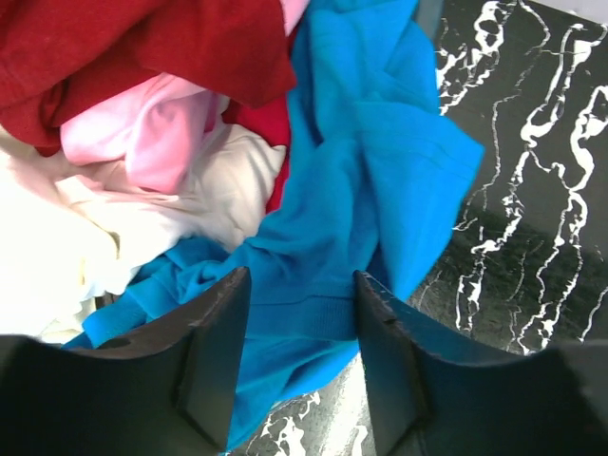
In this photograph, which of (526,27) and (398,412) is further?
(526,27)

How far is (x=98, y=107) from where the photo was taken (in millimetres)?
189

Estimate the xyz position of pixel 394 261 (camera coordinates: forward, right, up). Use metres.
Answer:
(0.150, 0.036, -0.012)

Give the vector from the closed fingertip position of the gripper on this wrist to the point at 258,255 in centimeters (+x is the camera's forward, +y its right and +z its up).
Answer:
(1.0, -1.8, 0.9)

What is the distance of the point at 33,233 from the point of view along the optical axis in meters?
0.19

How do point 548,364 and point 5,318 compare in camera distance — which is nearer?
point 548,364

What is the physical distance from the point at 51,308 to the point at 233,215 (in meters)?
0.12

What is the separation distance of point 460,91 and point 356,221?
20.4 cm

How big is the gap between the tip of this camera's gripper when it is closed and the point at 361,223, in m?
0.04

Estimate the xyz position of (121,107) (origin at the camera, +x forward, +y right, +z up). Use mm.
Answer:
(189, -95, 64)

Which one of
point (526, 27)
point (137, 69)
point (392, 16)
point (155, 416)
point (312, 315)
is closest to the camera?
point (155, 416)

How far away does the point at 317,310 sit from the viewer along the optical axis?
14.5 cm

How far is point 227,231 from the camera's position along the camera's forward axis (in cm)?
24.9

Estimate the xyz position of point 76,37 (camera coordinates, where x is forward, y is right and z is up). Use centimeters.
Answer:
(15.0, -9.4, 8.0)

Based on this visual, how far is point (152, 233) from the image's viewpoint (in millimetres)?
197

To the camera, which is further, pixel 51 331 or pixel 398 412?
pixel 51 331

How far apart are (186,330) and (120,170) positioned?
0.16 metres

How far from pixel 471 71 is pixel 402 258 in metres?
0.23

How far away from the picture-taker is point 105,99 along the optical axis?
0.605 ft

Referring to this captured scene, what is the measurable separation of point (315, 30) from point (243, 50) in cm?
4.4

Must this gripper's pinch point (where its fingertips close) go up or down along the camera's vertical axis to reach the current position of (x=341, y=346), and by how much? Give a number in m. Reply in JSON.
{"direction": "down", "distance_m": 0.028}

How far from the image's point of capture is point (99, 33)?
150 mm

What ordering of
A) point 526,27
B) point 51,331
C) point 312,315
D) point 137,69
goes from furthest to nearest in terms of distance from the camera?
point 526,27 → point 51,331 → point 137,69 → point 312,315

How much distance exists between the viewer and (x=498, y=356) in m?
0.07

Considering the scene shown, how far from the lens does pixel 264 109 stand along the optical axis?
0.24 m

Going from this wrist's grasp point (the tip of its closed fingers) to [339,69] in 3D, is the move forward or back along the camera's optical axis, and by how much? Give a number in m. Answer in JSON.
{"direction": "forward", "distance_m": 0.036}

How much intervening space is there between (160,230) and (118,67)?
0.270 feet
